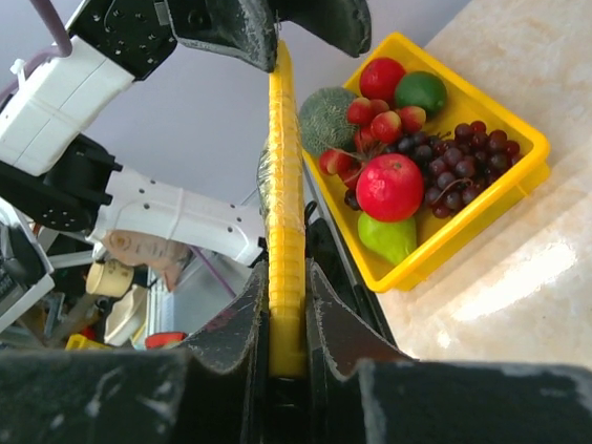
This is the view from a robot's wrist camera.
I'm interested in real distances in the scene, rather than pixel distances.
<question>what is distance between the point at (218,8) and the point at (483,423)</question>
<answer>0.171 metres</answer>
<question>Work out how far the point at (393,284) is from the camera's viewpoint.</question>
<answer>0.474 metres</answer>
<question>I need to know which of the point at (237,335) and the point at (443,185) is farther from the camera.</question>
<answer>the point at (443,185)</answer>
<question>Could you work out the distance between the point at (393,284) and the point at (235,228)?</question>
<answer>0.203 metres</answer>
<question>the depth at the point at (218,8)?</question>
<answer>0.161 metres</answer>
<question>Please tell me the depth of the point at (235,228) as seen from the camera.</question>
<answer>0.517 metres</answer>
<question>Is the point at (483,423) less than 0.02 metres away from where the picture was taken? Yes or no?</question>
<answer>no</answer>
